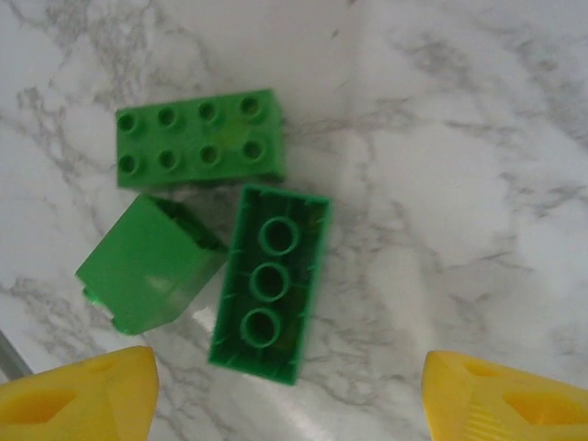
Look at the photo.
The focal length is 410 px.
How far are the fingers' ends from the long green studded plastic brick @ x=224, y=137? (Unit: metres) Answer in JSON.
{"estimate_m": 0.087}

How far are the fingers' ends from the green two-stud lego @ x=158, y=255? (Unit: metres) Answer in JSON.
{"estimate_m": 0.065}

